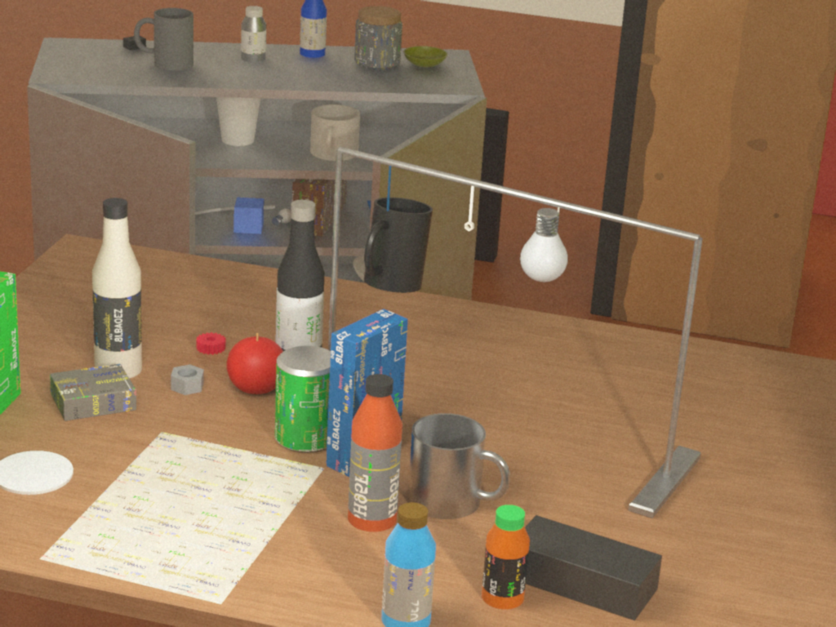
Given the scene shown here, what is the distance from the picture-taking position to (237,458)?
2.11 m

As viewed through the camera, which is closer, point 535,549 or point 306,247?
point 535,549

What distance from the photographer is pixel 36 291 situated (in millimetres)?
2490

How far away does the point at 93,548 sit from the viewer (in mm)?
1928

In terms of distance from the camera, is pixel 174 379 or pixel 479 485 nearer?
pixel 479 485

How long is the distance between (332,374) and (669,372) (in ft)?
1.77

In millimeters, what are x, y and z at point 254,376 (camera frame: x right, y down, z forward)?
(-203, 78, 2219)

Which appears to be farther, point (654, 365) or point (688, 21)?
point (688, 21)

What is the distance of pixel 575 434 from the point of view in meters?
2.21

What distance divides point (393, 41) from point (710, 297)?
117.3cm

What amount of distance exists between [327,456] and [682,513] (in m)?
0.42

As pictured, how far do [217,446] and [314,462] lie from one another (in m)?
0.12

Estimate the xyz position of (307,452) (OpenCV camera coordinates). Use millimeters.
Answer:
(-132, 166, 2134)

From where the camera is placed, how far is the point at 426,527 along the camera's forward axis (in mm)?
1793

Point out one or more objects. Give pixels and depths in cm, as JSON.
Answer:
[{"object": "bottle", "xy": [506, 559], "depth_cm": 184.3}]

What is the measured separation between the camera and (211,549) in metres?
1.94

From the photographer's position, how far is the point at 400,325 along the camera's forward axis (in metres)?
2.07

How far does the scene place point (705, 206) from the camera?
3985mm
